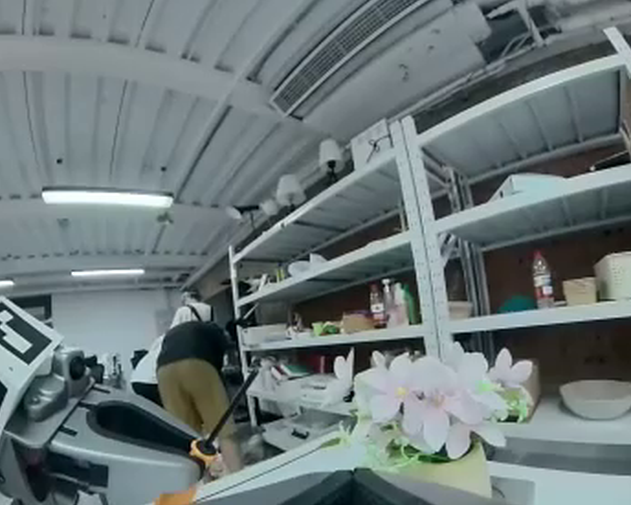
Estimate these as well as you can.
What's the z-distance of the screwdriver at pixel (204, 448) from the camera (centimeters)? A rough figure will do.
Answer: 16 centimeters from the camera.
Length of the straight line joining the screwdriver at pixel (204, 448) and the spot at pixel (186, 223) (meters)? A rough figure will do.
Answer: About 4.32 meters.
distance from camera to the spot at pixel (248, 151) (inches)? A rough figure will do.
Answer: Around 112 inches.
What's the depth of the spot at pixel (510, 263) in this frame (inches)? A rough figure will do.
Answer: 53 inches from the camera.
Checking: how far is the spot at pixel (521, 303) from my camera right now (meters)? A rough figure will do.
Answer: Around 1.18 meters.
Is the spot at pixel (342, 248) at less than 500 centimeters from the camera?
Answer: yes
